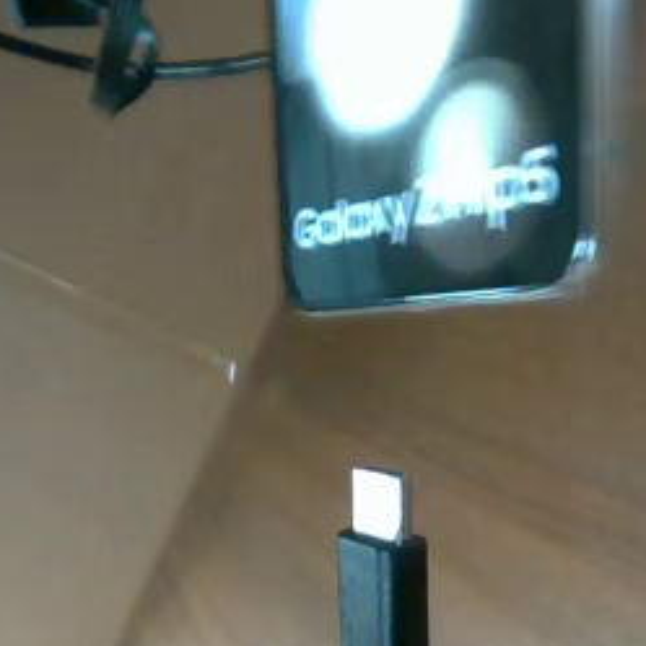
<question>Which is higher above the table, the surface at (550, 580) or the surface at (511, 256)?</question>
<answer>the surface at (511, 256)</answer>
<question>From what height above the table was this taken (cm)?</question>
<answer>approximately 32.3 centimetres</answer>
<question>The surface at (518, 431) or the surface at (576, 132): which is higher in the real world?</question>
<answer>the surface at (576, 132)</answer>
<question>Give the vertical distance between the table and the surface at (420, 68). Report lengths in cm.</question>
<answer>approximately 27.7 centimetres</answer>
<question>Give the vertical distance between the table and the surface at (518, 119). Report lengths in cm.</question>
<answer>approximately 27.0 centimetres</answer>
